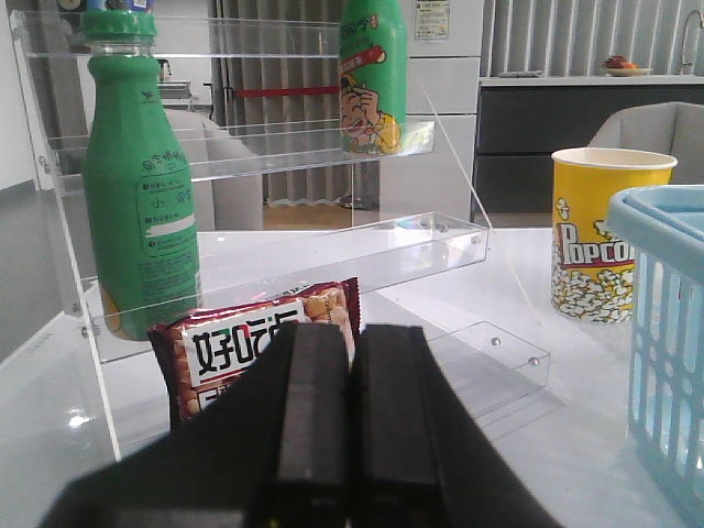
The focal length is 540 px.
In camera coordinates, pixel 360,483 has a depth of 0.069 m.
The depth gap between pixel 568,349 and the farther pixel 443,281 is 0.177 m.
When pixel 363,278 and pixel 249,432 are compared by distance to the camera, the closer is pixel 249,432.
Relative to the camera, pixel 253,481 sits at a depth of 0.063 m.
